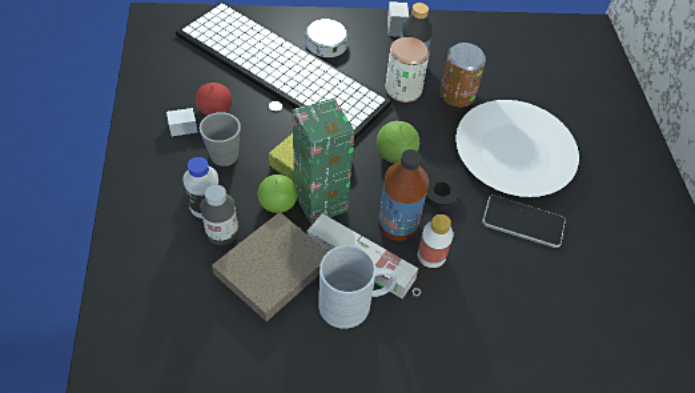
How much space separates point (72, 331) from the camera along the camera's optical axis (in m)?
1.89

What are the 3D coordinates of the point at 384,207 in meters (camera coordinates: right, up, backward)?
(0.059, -0.017, -1.079)

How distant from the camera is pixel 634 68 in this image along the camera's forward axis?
1410 millimetres

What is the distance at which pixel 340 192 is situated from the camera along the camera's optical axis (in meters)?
1.10

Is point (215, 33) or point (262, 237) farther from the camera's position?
point (215, 33)

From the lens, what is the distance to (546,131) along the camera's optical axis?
4.194 feet

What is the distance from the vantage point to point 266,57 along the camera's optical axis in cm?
134.0

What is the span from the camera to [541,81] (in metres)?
1.37

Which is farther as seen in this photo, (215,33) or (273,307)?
(215,33)

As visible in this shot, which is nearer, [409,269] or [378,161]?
[409,269]

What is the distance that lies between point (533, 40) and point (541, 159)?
1.144 ft

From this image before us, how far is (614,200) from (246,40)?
2.577ft

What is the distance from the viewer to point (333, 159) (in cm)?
101.8

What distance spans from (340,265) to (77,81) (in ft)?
5.69

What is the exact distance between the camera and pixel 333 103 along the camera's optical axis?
101.2 cm

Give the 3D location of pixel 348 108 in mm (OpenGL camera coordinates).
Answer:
(2, 167, -1273)

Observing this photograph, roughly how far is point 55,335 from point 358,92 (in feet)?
3.71
